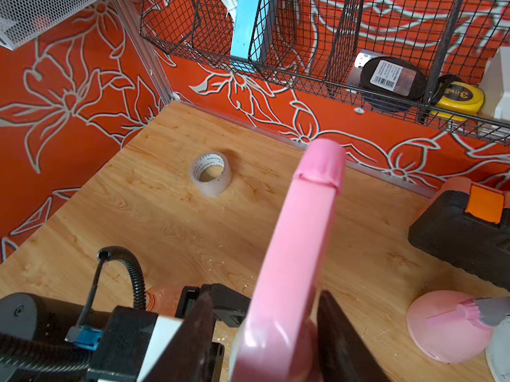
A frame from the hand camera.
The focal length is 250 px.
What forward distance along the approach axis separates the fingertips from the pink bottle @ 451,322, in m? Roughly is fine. Something like 0.12 metres.
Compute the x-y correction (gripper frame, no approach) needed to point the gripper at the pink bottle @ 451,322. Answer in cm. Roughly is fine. Go 21 centimetres right and 19 centimetres down.
